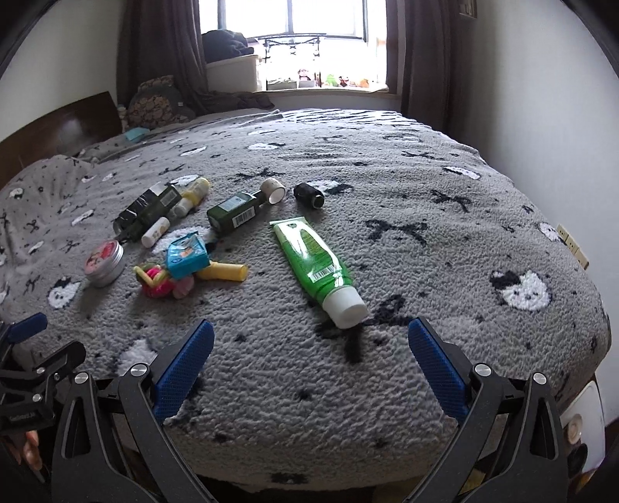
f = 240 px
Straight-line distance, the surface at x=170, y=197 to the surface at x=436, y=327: 15.1 inches.
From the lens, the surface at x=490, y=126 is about 39.8 inches away.
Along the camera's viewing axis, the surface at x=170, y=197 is 12.6 inches out.
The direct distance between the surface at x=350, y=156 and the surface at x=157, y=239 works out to 16.2 inches.
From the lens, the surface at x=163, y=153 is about 27.1 inches away.
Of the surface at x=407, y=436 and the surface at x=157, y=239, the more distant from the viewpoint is the surface at x=157, y=239.
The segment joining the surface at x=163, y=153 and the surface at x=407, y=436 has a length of 37.6 inches.
